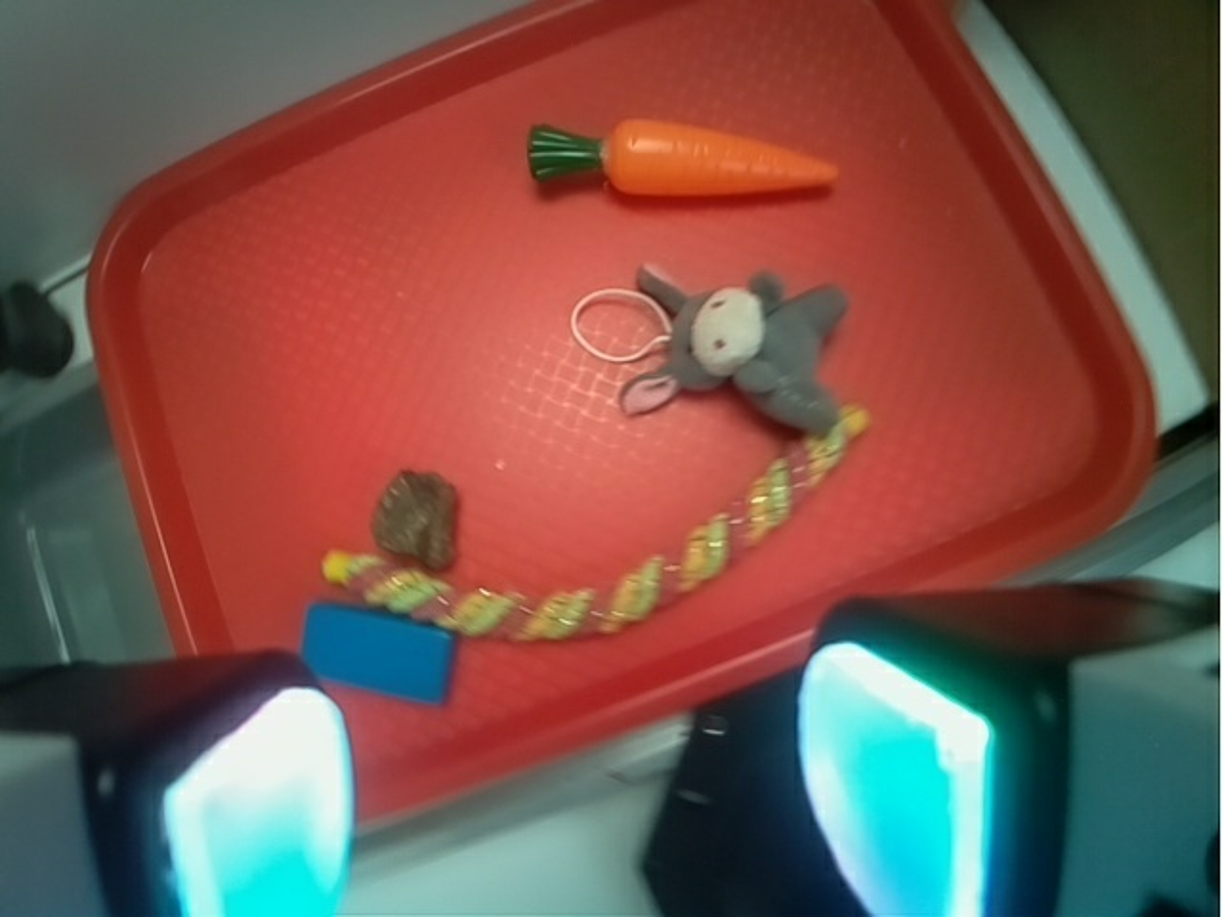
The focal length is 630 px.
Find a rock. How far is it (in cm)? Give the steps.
Position in the image: (417, 518)
Opposite edges: (373, 517), (457, 524)
Apparent span = √((457 - 373)² + (524 - 517)²) = 84 px
Real span ≈ 3.2 cm
Distance from the camera = focal length × real span / apparent span = 630 × 3.2 / 84 = 24.0 cm
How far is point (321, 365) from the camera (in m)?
0.275
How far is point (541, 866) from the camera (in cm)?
24.6
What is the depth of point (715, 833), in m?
0.234
